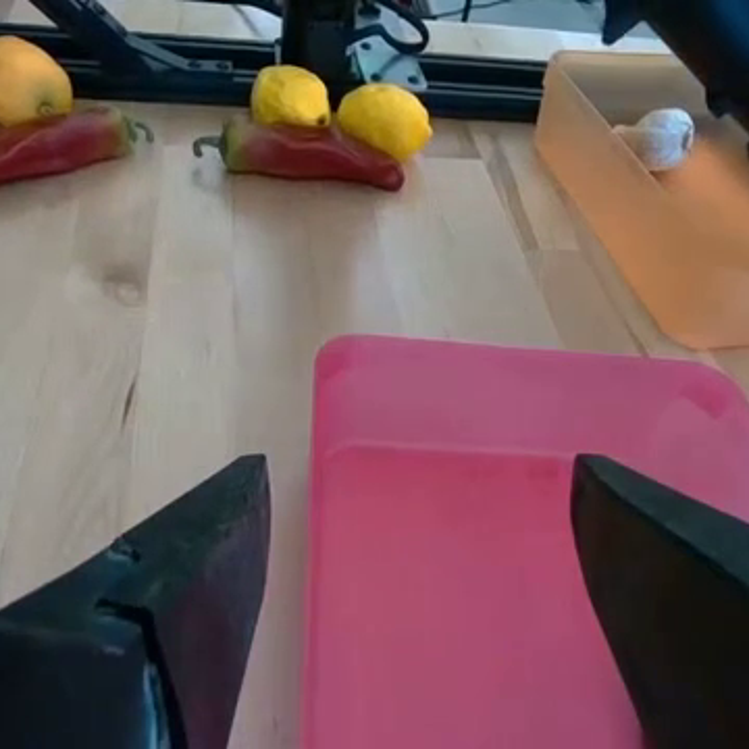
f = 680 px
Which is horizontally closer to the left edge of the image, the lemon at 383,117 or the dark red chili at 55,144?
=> the dark red chili
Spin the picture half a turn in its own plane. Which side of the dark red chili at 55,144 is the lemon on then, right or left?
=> left
